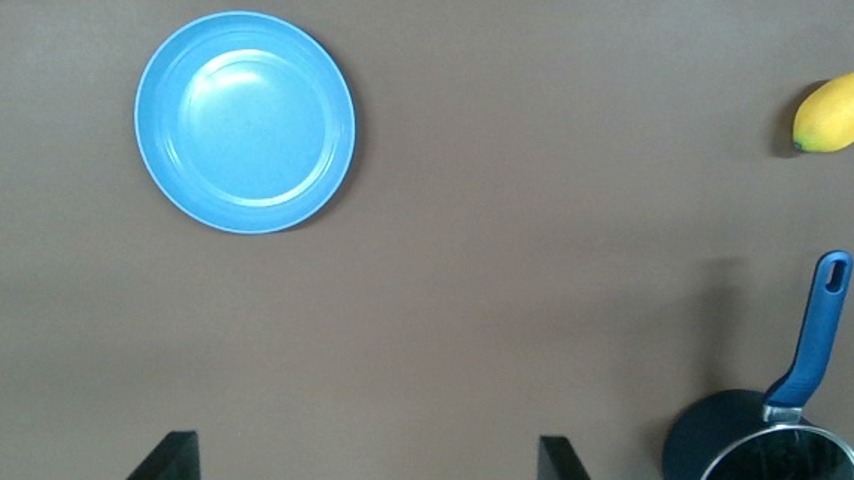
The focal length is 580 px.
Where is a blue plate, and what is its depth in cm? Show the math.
Position in the image: (245, 103)
Endpoints: (245, 12), (245, 233)
Size in the image = 233 - 12 = 221 px
Physical size ~ 20.1 cm
Distance = focal length * physical size / size in the image = 580 * 20.1 / 221 = 52.8 cm
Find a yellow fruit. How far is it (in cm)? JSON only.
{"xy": [844, 109], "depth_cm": 51.1}
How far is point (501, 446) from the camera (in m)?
0.626
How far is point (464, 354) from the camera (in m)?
0.602
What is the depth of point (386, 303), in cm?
58.8
